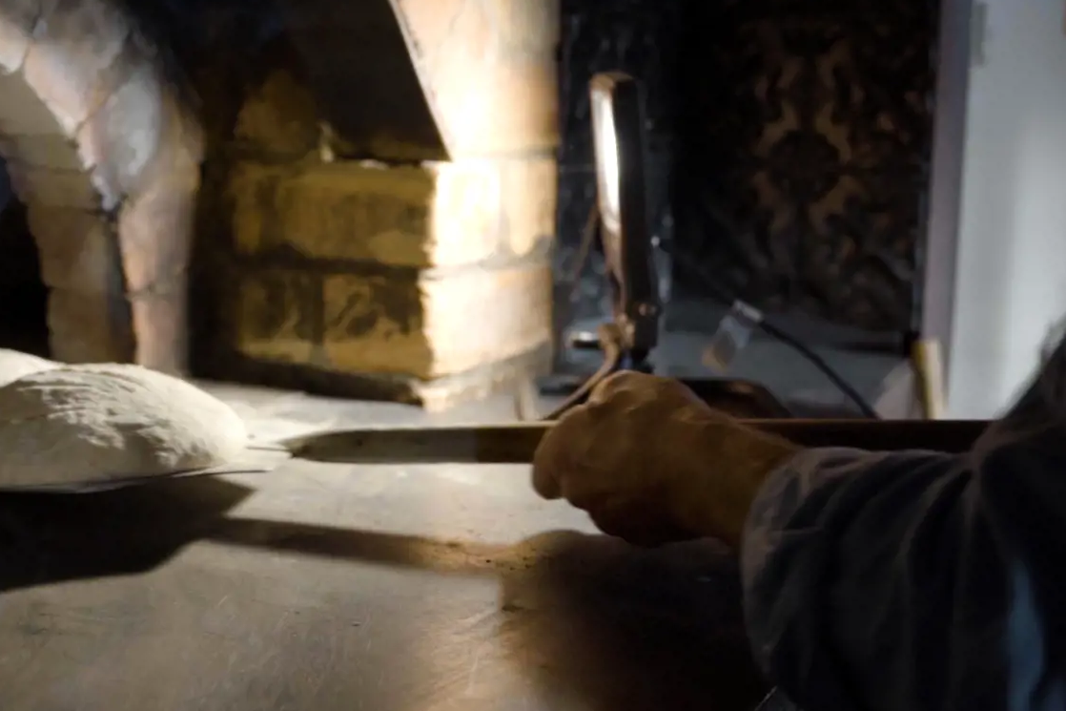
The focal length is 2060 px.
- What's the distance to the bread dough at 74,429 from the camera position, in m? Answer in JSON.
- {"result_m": 1.524}
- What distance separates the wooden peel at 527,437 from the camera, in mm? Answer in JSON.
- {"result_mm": 1570}
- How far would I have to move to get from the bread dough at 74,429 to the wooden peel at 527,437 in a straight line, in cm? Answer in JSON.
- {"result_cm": 34.2}
